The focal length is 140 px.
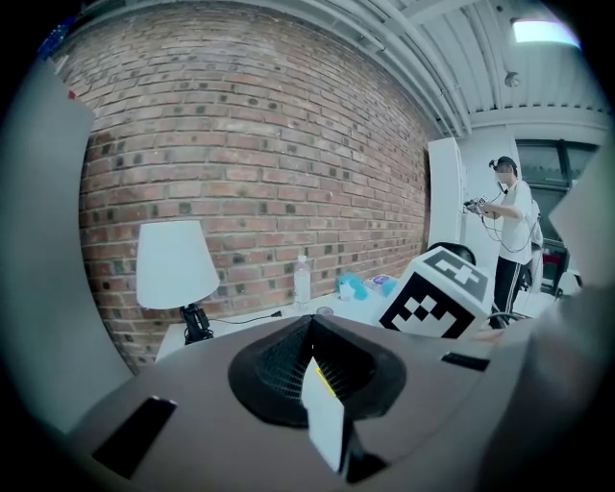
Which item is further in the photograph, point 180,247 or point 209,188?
point 209,188

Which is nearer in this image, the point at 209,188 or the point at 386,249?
the point at 209,188

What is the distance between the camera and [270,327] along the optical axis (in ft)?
0.274

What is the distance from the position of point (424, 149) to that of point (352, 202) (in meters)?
1.227

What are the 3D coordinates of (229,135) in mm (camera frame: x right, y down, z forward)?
(-272, -373, 388)

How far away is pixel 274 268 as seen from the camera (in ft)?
1.795

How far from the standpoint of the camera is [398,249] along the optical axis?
97.0 cm

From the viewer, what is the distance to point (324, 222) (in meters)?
0.625

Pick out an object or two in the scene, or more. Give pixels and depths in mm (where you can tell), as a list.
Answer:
- point [309, 319]: 99 mm
- person [505, 226]

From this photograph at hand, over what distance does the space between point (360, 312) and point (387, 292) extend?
216 mm

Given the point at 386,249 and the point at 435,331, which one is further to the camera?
the point at 386,249

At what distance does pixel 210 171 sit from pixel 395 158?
105.9cm

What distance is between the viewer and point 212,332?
358 mm

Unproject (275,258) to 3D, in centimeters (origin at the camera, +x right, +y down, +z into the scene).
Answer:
(-13.1, 5.0, 54.3)

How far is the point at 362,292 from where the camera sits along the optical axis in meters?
0.658

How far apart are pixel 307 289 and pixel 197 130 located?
2.271 feet

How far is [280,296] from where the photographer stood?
0.577 metres

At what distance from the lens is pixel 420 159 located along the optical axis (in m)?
1.024
